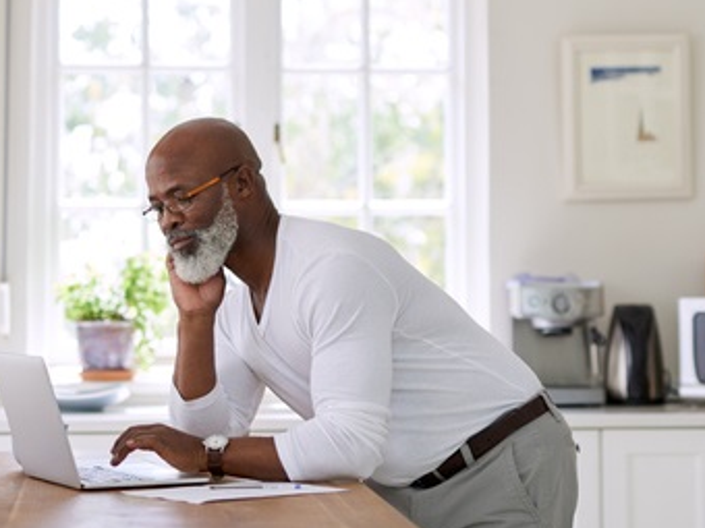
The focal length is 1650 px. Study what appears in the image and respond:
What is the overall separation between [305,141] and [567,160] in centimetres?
77

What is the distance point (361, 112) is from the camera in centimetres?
491

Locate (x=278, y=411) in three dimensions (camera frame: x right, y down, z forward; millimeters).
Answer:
(-198, 395, 4451)

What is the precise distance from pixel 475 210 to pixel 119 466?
8.08 ft

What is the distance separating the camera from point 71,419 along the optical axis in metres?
4.21

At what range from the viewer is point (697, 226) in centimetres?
490

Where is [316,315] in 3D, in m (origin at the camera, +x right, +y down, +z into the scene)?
(-0.05, 0.08, 2.46)

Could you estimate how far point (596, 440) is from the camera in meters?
4.29

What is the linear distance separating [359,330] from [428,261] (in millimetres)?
2509

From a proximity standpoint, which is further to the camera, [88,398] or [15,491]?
[88,398]

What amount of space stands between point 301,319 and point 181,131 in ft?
1.16

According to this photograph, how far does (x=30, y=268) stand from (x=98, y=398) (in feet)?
1.89

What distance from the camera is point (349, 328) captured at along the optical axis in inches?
96.1

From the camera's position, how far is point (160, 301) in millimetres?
4688

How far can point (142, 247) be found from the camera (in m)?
4.83

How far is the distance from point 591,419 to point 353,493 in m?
2.10

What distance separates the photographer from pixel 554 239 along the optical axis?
485cm

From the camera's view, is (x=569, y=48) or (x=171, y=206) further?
(x=569, y=48)

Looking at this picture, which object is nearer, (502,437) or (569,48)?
(502,437)

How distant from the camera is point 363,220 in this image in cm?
491

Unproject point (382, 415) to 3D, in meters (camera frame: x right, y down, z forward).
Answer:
(0.04, 0.22, 2.42)
